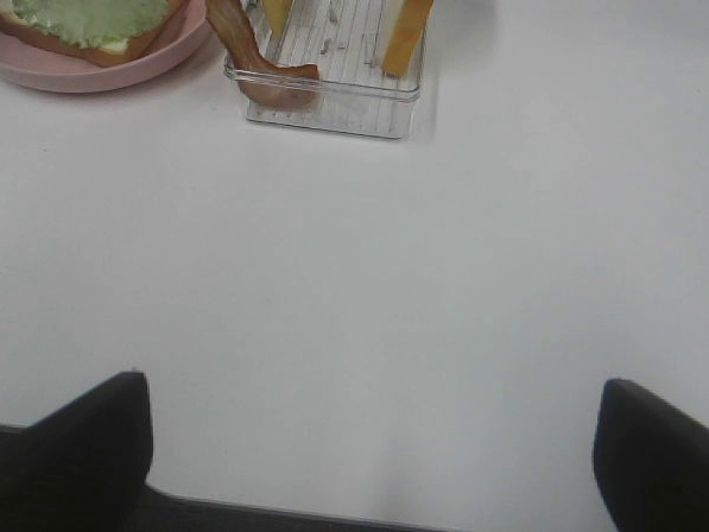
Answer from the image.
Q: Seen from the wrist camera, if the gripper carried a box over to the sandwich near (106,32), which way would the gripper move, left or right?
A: Left
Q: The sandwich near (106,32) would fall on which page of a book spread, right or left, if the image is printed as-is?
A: Left
